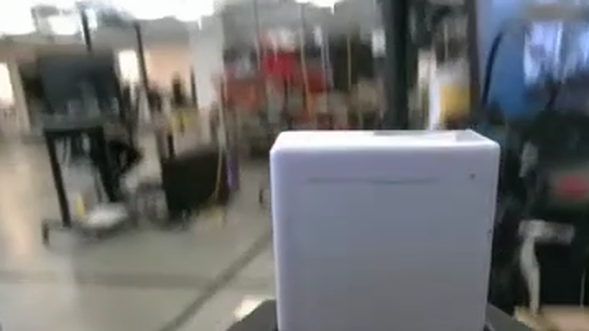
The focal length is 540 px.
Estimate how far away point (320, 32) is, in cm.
473.1
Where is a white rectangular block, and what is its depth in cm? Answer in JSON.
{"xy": [384, 195], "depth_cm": 8.0}
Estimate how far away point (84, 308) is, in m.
2.969
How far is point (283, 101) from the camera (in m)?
4.975
